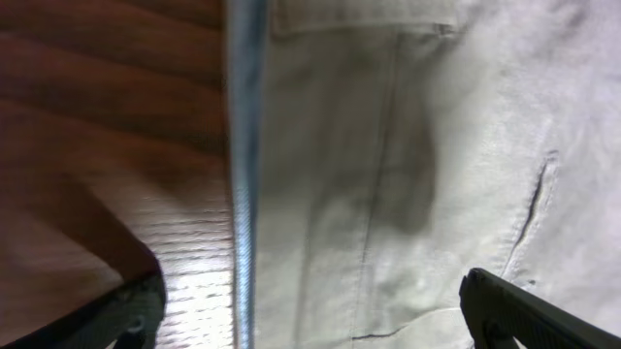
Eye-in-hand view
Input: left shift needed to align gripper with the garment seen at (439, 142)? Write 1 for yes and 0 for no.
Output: 0
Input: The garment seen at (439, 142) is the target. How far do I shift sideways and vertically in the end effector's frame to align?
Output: It's 1.9 in to the right and 1.2 in up in the gripper's frame.
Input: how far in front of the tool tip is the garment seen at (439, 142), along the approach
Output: 1.6 in in the pointing direction.
